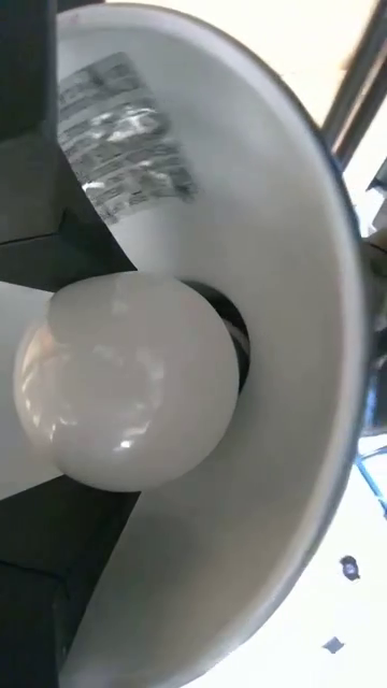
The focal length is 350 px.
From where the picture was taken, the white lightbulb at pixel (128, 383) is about 3 inches away.
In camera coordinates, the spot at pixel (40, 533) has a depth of 3 inches.
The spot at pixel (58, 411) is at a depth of 3 inches.
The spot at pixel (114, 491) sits 3 inches from the camera.
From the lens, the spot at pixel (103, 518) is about 3 inches away.
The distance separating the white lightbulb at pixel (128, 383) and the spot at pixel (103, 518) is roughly 1 inch.
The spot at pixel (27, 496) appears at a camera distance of 3 inches.
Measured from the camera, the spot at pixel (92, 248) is 3 inches away.
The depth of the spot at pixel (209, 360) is 3 inches.
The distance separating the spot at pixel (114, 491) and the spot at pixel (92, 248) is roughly 2 inches.
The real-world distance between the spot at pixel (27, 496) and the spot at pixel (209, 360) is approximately 2 inches.
